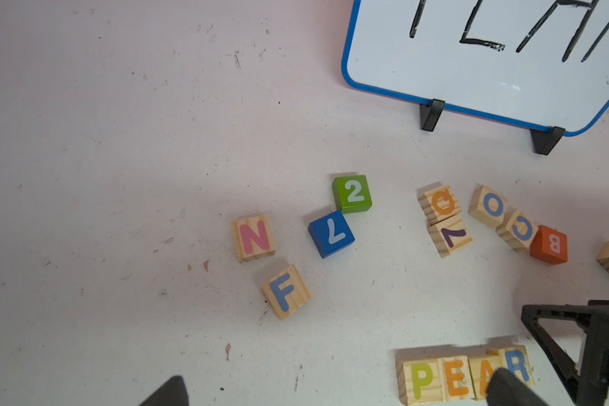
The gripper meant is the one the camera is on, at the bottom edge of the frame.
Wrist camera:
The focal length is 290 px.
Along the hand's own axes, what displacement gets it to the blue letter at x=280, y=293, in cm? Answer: 3.5 centimetres to the left, 5.2 centimetres down, 11.3 centimetres forward.
